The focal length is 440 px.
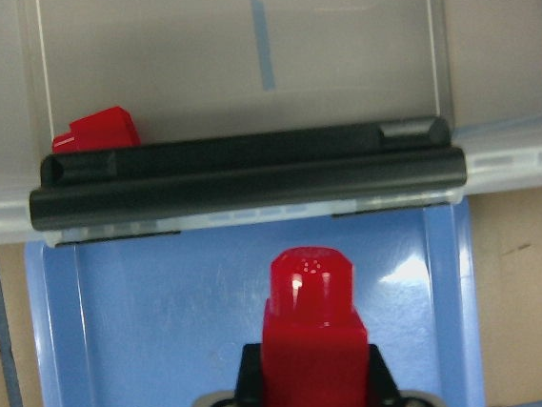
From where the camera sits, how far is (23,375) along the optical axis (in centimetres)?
35.4

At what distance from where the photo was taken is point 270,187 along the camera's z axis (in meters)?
0.183

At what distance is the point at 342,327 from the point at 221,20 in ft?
0.927

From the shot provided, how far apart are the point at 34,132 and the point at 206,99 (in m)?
0.134

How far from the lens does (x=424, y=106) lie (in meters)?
0.355

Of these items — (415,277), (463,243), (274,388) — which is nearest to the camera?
(274,388)

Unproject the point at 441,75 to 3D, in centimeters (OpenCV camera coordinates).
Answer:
(13.9, -10.4, 35.5)

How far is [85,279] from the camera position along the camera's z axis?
35.2cm

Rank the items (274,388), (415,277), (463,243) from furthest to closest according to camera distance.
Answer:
1. (415,277)
2. (463,243)
3. (274,388)

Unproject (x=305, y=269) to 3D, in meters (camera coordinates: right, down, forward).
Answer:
(0.011, 0.022, 0.145)

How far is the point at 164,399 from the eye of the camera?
14.03 inches

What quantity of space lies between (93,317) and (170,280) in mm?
67

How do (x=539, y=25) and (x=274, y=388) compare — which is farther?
(x=539, y=25)

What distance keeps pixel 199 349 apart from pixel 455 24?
33.5 cm

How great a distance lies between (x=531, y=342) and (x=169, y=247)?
313mm

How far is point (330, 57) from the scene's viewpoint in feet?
1.153

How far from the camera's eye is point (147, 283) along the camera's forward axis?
1.157ft

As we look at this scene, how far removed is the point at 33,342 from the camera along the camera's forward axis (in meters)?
0.353

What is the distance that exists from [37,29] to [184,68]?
0.375ft

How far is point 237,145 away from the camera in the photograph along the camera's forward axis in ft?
0.621

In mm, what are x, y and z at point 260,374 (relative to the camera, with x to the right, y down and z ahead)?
(-3, 52, 135)

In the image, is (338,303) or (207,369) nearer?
(338,303)

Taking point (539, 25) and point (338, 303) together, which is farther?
point (539, 25)
